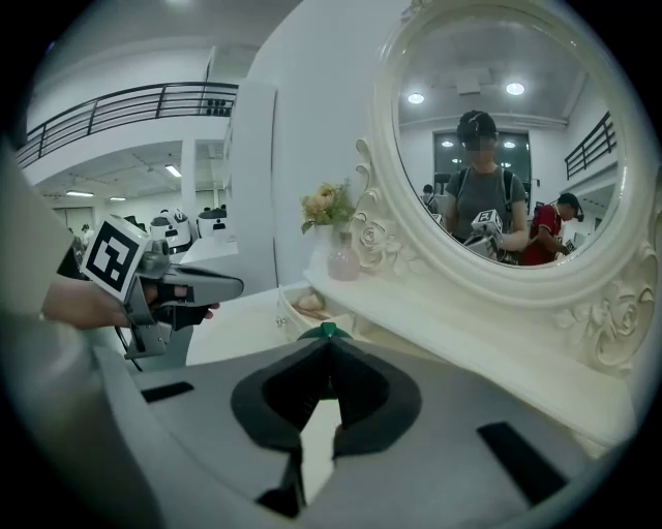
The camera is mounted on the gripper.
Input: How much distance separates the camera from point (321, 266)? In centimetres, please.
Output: Estimated at 45.4cm.
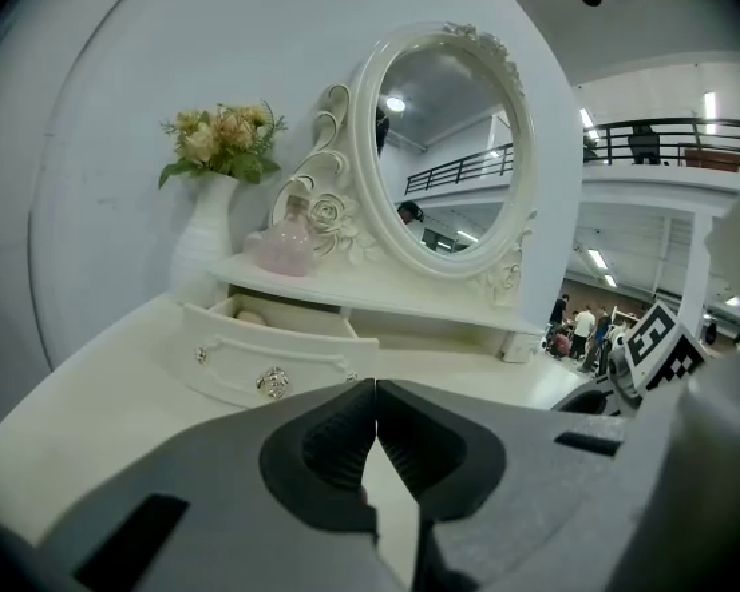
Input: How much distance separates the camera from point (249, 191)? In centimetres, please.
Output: Estimated at 29.4cm.
